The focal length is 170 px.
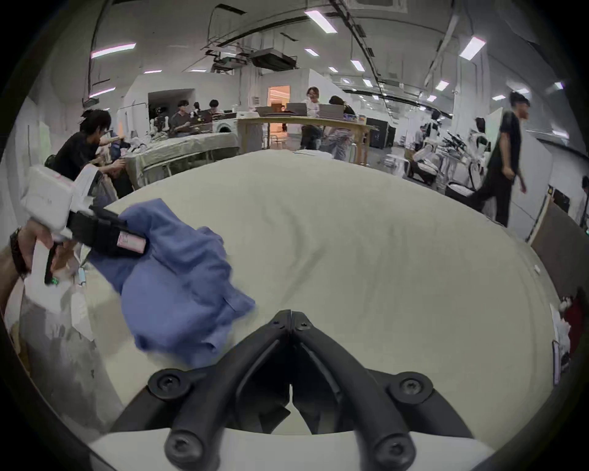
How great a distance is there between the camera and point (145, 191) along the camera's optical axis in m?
0.500

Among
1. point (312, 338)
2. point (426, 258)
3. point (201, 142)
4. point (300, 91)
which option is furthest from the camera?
point (300, 91)

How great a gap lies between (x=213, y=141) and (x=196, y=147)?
211 mm

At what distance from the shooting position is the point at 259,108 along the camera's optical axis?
2068mm

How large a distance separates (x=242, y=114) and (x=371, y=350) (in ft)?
8.884

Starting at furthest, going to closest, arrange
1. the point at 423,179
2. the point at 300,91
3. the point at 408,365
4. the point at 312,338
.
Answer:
the point at 300,91 > the point at 423,179 > the point at 408,365 > the point at 312,338

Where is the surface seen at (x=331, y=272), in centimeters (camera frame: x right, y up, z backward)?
(5.5, -5.5, -25.4)

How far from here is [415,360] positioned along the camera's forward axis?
138mm

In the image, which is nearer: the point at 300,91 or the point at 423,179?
the point at 423,179

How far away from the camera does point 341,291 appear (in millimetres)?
227

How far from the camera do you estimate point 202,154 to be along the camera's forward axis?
1.524m

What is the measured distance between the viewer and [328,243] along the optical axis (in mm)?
312

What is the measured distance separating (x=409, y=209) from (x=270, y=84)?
8.158m

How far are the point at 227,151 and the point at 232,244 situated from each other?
185.9cm

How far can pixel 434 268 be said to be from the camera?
0.865 ft

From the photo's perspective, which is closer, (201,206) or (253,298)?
(253,298)

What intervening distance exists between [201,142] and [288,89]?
20.958 feet

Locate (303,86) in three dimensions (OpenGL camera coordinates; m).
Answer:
(0.345, 5.621, -4.974)

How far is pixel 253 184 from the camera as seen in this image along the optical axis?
1.765 ft

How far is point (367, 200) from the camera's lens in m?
0.489

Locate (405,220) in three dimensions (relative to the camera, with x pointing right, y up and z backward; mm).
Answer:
(294, 39, -402)

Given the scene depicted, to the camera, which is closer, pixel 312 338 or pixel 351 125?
pixel 312 338

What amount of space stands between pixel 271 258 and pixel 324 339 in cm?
20.8
